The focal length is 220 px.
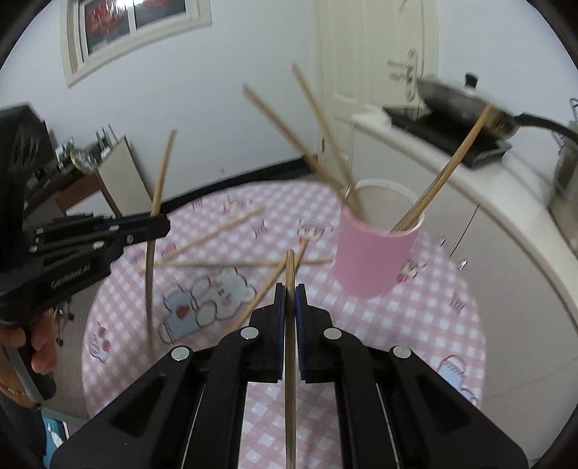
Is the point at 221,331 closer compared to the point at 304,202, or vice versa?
the point at 221,331

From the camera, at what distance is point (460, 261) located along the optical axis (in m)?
0.350

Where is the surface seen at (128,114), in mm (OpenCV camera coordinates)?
(-1038, -788, 1011)

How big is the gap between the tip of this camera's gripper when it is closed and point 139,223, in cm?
11.6

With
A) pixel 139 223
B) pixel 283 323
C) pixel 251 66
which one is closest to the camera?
pixel 283 323

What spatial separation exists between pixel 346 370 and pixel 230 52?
1599mm

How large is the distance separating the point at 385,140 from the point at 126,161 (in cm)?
135.0

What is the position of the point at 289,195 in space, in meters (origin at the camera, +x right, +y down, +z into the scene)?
(0.003, -0.072, 0.399)

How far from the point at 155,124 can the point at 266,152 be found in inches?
33.84

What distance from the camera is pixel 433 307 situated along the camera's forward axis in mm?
221

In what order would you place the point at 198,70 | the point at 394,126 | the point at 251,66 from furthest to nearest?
the point at 251,66
the point at 198,70
the point at 394,126

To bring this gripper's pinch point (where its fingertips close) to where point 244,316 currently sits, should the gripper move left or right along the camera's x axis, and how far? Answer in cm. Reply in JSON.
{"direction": "left", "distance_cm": 5.1}

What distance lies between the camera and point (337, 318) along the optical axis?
0.761 feet

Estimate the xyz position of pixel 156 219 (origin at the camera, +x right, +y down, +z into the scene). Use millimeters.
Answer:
(-99, -12, 147)

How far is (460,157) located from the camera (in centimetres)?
14.7

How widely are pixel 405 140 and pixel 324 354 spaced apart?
487mm

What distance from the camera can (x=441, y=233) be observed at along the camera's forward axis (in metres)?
0.384

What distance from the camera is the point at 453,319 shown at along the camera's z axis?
204 millimetres

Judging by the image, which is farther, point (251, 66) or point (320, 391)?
point (251, 66)

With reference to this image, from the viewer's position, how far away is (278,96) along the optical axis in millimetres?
1363

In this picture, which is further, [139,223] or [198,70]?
[198,70]

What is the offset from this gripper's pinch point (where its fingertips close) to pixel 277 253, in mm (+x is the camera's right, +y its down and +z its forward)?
(-15, -12, 176)

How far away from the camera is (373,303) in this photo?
0.787ft

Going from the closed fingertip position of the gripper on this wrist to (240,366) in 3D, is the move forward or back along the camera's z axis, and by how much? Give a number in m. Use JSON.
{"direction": "back", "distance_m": 0.066}

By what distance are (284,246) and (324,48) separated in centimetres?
149.6

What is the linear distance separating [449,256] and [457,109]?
0.325 metres

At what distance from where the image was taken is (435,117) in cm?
43.0
